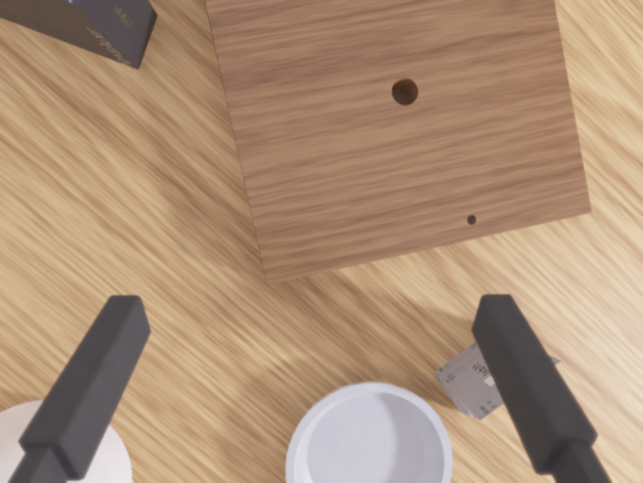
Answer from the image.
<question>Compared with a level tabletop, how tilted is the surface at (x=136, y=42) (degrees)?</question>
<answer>about 90°</answer>
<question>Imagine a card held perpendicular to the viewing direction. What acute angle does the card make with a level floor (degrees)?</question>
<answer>about 5°</answer>
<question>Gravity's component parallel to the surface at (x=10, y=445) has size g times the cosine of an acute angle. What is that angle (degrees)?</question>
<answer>about 5°</answer>
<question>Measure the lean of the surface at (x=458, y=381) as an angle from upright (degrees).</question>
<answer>about 0°</answer>
